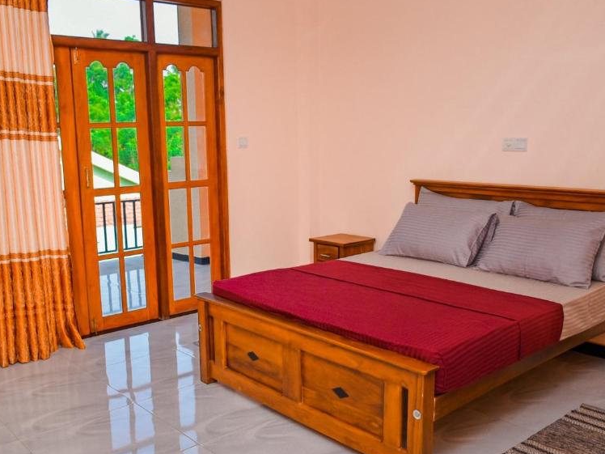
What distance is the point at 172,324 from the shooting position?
14.9 feet

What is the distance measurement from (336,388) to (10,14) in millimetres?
2738

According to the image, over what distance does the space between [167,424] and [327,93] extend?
311cm

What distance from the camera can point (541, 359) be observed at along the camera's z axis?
300 cm

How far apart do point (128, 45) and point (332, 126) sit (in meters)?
1.74

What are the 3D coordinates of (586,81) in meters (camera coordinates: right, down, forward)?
(1.61, -0.82, 3.75)

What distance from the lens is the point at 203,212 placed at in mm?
4818

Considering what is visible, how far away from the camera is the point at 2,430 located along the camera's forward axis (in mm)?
2928

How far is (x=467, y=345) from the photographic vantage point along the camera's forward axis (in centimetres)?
253

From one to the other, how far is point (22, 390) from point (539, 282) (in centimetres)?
282

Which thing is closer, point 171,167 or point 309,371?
point 309,371

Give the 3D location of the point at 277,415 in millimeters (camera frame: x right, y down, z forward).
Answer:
(-119, 905, 3069)

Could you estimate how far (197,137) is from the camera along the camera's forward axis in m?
4.73

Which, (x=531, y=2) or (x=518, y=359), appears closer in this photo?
(x=518, y=359)

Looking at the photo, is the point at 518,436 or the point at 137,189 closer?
the point at 518,436

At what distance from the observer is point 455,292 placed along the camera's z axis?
3.23 meters

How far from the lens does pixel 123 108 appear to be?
428cm

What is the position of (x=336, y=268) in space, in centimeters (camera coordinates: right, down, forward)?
(20, 25, 384)

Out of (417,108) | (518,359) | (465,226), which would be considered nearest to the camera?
(518,359)

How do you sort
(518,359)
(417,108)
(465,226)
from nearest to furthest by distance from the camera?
(518,359) → (465,226) → (417,108)

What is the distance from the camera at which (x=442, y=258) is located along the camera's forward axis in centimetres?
392

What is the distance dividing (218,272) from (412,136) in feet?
5.78

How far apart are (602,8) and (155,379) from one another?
126 inches
